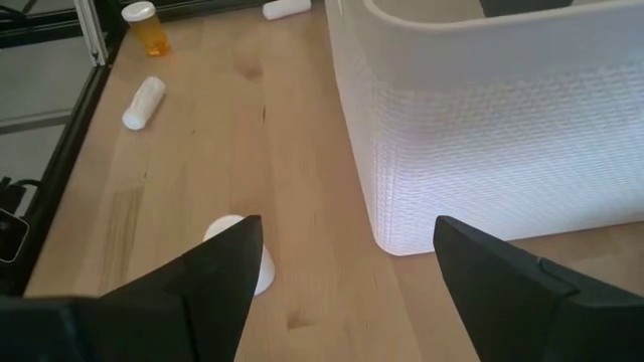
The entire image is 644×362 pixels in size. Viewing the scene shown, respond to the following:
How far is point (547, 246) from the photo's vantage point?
0.272m

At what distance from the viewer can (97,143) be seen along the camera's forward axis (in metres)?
0.400

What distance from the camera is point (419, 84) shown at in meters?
0.120

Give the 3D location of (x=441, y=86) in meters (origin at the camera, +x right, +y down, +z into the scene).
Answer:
(0.044, -0.035, 0.120)

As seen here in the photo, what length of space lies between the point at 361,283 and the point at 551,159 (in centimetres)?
16.4

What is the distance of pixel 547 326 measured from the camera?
2.38 inches

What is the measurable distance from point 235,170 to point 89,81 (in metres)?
0.309

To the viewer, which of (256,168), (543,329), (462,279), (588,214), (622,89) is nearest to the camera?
(543,329)

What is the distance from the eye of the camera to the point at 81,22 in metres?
0.503

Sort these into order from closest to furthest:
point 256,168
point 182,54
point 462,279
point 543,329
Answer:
point 543,329 → point 462,279 → point 256,168 → point 182,54

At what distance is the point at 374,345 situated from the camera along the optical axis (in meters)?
0.239

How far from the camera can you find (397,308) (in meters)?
0.254

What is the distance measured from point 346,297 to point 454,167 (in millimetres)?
147

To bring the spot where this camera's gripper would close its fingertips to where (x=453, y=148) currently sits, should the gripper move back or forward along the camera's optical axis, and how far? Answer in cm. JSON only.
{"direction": "forward", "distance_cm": 4.3}

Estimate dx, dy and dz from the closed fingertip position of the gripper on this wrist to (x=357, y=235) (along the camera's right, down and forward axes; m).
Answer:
(0.022, 0.030, 0.185)

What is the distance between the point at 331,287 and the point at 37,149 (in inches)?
15.72

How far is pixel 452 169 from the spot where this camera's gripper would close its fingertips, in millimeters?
85

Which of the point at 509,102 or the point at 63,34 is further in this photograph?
the point at 63,34

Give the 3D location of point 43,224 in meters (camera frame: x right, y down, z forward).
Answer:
(-0.282, 0.043, 0.327)

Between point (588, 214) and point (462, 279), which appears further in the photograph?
point (588, 214)

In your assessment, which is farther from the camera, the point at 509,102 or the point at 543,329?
the point at 509,102

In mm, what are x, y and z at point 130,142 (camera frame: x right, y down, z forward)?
(-233, -49, 394)

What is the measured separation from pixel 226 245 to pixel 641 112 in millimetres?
180

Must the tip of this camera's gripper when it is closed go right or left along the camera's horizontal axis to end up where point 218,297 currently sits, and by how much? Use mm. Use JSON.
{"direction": "left", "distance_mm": 33}

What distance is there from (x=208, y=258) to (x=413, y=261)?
23.3cm

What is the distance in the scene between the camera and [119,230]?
12.55 inches

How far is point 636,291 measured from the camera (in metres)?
0.246
